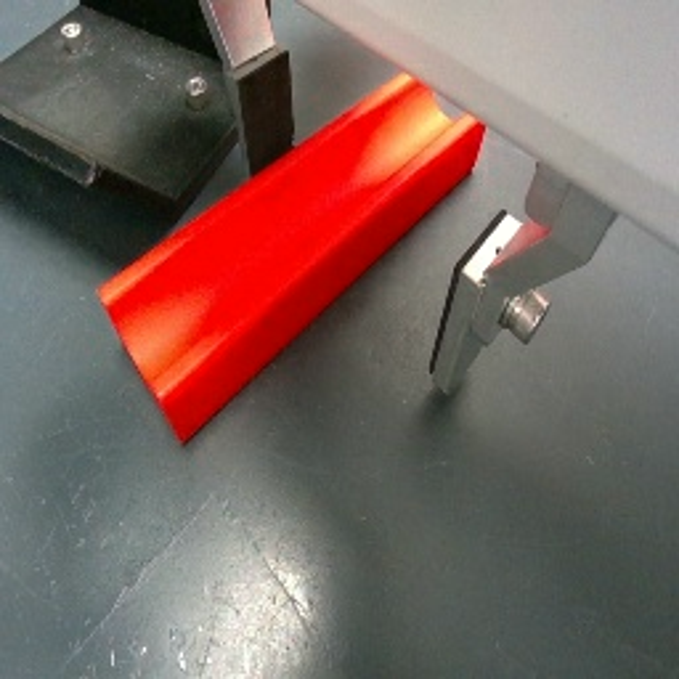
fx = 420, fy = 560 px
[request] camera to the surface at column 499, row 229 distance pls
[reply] ~0.119 meters.
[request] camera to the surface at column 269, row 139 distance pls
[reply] ~0.169 meters.
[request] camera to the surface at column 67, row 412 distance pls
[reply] ~0.130 meters.
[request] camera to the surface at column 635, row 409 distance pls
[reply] ~0.137 meters.
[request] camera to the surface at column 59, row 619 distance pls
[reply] ~0.106 meters.
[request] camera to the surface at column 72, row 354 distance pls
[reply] ~0.139 meters.
